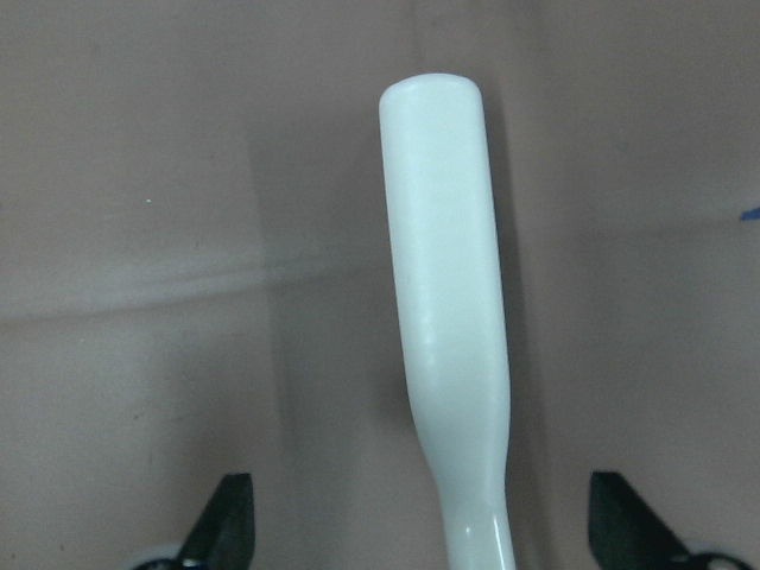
Question: How far away along the pointing direction is the brush handle from the gripper fingertips, in metres?
Answer: 0.044 m.

Question: The brush handle: lateral and vertical shift needed to align the TCP, in metres?
Answer: 0.009 m right and 0.049 m up.

